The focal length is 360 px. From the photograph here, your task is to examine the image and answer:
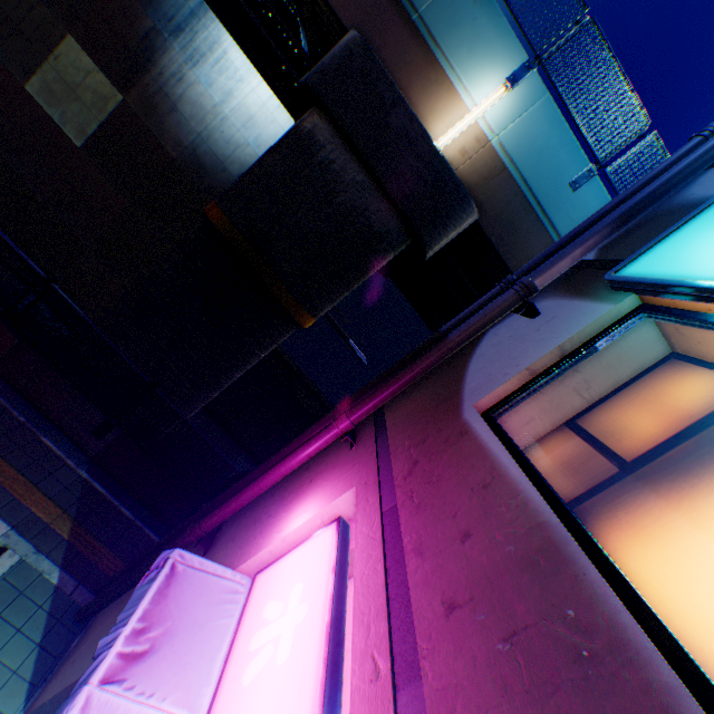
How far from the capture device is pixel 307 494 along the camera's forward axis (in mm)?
4105

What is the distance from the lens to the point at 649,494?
2.26 metres

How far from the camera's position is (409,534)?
2.46 m

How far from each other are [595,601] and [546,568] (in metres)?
0.24

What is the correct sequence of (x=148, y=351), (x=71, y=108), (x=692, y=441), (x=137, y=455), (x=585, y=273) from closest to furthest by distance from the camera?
(x=692, y=441), (x=585, y=273), (x=137, y=455), (x=148, y=351), (x=71, y=108)

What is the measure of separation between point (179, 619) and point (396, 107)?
838 centimetres

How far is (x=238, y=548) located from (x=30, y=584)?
3.83 meters

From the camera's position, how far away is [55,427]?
705 centimetres

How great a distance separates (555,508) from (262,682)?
2.23 metres

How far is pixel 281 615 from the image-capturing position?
9.25 ft

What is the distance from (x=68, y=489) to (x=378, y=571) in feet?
22.9

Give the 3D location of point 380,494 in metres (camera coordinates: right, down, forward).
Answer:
(0.21, 1.21, 3.13)

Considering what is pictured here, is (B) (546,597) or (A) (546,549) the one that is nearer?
(B) (546,597)

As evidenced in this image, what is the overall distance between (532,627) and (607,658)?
288 millimetres

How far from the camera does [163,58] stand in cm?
1492

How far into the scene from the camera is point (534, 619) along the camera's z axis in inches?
60.5

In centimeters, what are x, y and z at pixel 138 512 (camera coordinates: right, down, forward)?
(-451, 322, 738)

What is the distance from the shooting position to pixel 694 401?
2568mm

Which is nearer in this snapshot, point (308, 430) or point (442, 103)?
point (308, 430)

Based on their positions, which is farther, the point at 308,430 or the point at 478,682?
the point at 308,430

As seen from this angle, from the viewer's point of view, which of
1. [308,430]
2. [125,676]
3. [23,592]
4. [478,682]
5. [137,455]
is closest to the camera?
[478,682]

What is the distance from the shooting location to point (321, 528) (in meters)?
3.47

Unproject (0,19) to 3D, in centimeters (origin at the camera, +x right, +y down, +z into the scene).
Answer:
(-1464, -1386, 1466)
